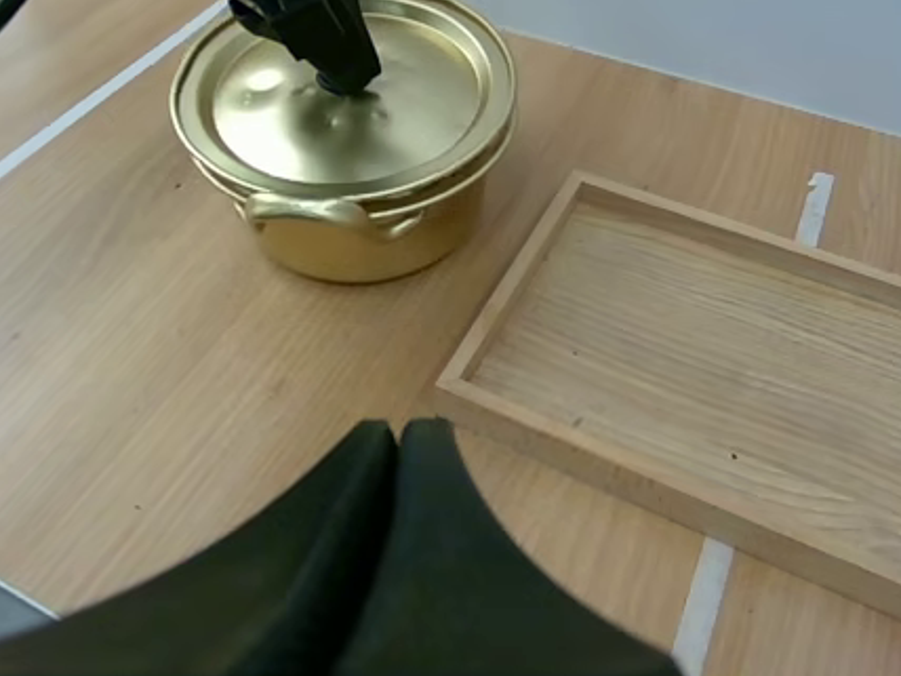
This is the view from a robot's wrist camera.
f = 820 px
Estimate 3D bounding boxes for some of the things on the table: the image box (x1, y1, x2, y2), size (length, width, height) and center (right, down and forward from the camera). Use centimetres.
gold pot: [196, 124, 514, 284]; [13.6, 3.8, 7.9]; [-3.6, -4.8, 39.7] cm

